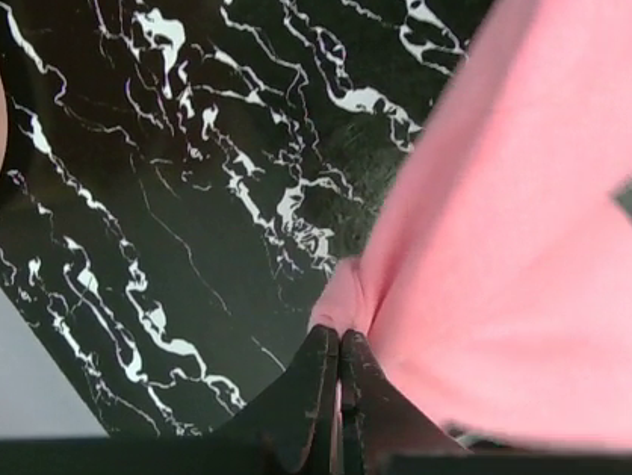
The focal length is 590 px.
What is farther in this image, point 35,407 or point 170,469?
point 35,407

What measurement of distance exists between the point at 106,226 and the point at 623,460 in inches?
17.35

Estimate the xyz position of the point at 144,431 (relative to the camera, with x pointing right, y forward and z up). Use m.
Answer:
(-0.134, 0.463, -0.152)

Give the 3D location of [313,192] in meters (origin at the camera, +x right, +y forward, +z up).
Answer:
(-0.001, 0.387, 0.029)

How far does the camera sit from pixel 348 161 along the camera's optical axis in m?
0.376

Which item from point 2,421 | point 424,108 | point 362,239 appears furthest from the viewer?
point 2,421

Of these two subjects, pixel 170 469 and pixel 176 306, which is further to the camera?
pixel 176 306

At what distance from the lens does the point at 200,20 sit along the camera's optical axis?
38.9 cm

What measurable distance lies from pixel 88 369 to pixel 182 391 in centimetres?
8.2

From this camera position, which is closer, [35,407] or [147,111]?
[147,111]

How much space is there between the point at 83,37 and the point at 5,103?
73mm

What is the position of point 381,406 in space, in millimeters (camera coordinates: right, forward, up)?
(10, 88, -26)

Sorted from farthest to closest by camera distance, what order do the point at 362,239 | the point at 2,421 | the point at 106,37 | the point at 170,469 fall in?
the point at 2,421 > the point at 106,37 > the point at 362,239 > the point at 170,469

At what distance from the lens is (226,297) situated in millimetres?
420

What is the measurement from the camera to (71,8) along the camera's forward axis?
41.5cm

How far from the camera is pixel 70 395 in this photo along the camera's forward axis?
477mm

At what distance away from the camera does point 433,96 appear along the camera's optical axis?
0.354 m

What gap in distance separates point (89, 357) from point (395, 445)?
1.439ft

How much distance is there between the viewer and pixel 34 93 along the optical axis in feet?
1.430

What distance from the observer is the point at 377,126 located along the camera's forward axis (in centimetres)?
36.7

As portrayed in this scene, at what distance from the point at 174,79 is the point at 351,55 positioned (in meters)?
0.122

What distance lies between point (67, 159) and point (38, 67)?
6.7 centimetres

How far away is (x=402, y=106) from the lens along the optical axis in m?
0.360
